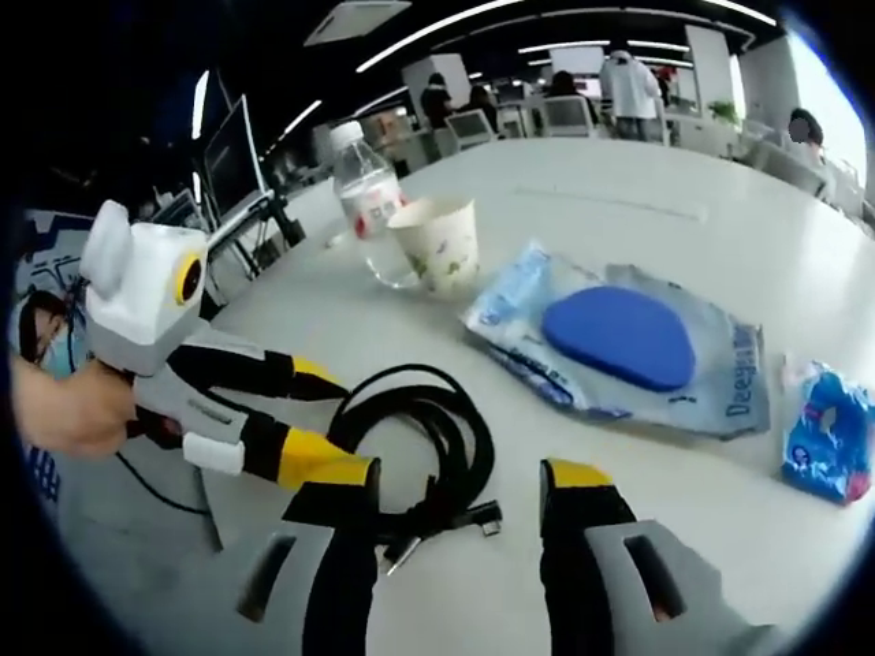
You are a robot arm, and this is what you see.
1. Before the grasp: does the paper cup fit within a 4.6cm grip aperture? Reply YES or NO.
NO
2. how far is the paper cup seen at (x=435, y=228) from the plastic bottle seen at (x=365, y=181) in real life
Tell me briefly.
Estimated: 8.9cm.
